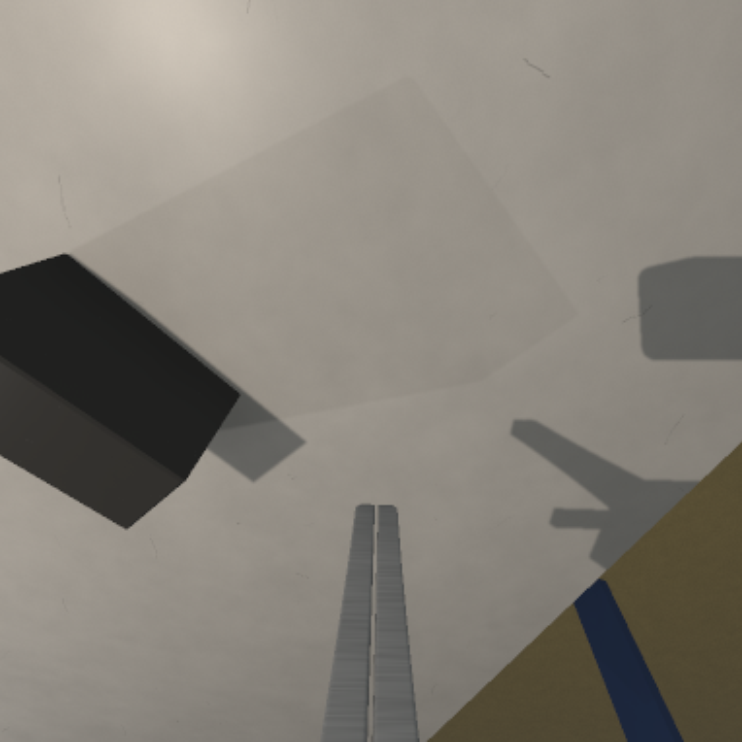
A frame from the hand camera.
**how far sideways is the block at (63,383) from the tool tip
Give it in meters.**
Estimate: 0.132 m left.

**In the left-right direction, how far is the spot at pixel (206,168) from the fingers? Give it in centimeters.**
It comes to 8.2 cm left.

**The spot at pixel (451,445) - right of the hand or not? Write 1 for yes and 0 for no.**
1

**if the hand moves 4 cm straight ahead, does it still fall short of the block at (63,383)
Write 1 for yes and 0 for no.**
1

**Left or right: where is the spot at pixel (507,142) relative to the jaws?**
From what I can see, right.

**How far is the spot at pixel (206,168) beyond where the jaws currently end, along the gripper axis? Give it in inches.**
The spot at pixel (206,168) is 5.1 in ahead.

